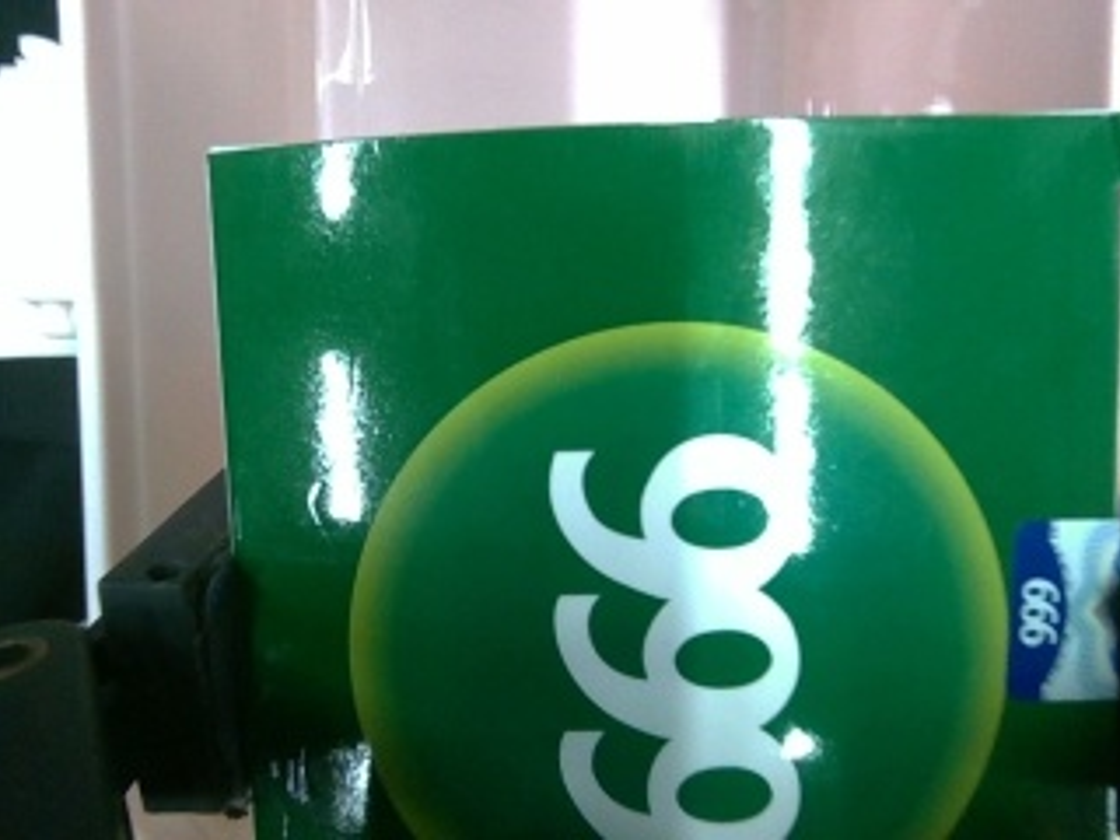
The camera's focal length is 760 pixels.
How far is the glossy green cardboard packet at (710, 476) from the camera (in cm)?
6.8
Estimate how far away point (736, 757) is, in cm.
6.8
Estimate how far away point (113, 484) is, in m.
0.101
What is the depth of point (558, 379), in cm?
6.5
